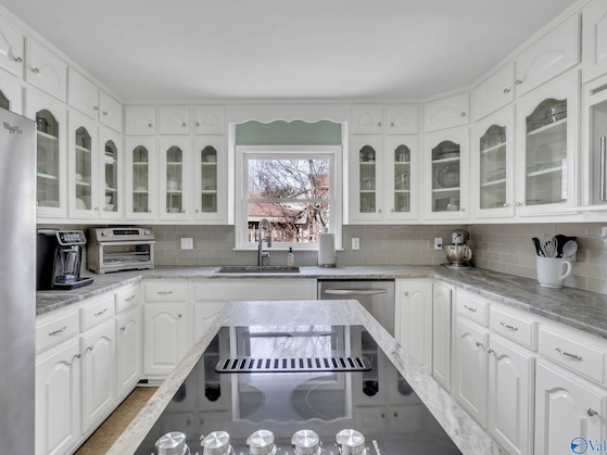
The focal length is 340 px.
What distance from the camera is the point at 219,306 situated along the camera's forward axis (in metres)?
2.68

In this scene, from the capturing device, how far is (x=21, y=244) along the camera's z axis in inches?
50.0

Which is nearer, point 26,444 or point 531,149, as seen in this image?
point 26,444

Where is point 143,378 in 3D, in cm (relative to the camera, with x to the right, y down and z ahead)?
(-130, 122, 267)

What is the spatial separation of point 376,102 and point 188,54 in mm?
1644

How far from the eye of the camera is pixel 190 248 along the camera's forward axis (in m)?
3.26

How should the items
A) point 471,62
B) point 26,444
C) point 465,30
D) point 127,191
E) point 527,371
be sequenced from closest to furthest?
1. point 26,444
2. point 527,371
3. point 465,30
4. point 471,62
5. point 127,191

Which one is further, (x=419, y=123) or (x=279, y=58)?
(x=419, y=123)

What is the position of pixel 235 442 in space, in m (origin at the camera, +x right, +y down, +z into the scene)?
(-0.13, 0.40, 0.61)

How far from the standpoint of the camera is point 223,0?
1684mm

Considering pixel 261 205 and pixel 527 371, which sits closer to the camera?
pixel 527 371

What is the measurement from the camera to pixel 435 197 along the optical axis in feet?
9.83

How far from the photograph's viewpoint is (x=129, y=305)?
247 cm

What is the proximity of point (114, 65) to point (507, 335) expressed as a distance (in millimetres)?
3010

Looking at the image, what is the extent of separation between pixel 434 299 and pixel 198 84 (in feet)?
8.32

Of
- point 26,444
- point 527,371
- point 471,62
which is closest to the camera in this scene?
point 26,444

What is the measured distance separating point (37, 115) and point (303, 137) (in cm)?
212

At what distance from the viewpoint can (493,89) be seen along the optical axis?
2.50 m

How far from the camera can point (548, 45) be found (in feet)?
6.49

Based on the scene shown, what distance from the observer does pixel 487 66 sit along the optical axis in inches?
97.4

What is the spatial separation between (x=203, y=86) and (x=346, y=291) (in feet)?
6.59

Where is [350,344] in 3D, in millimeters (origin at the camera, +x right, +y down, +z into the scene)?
(156, 398, 1150)

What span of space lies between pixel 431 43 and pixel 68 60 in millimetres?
2372
